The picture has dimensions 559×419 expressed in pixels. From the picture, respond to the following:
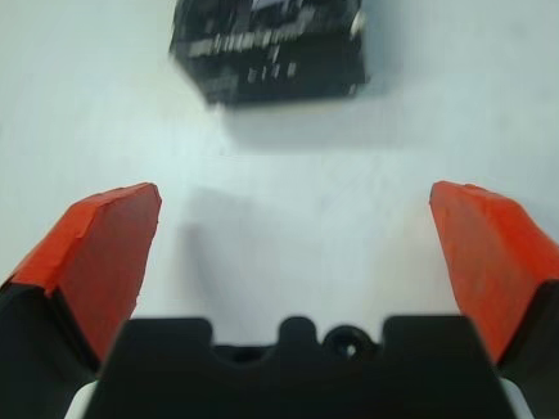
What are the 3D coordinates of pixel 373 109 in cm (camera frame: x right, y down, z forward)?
(3.3, -3.5, 13.6)

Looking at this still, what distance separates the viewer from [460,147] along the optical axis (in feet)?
0.415

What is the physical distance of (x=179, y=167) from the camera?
0.469 feet

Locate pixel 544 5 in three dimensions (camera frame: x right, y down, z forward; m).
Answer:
(0.092, -0.071, 0.134)

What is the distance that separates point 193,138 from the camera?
0.477 feet

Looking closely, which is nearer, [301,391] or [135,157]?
[301,391]

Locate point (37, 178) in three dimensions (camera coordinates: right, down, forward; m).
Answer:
(-0.092, -0.012, 0.153)

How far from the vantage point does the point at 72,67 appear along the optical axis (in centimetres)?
16.7

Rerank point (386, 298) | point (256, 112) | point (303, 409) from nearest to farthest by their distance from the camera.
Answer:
point (303, 409) < point (386, 298) < point (256, 112)

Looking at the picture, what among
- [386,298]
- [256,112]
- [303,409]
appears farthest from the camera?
[256,112]

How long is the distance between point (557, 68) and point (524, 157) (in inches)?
1.34

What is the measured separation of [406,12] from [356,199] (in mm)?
75

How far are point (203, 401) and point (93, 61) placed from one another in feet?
0.523

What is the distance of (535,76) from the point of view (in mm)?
128

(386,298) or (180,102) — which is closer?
(386,298)

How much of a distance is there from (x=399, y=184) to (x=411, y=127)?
0.069 ft

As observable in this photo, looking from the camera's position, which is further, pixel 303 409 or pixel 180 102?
pixel 180 102

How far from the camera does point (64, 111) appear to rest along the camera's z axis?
0.528 feet

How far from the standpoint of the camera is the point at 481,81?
13.2 cm

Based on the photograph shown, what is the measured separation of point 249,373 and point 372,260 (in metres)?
0.077

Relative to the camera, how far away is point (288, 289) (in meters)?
0.122

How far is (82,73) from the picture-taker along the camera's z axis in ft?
0.541

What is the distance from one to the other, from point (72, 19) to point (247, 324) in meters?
0.152
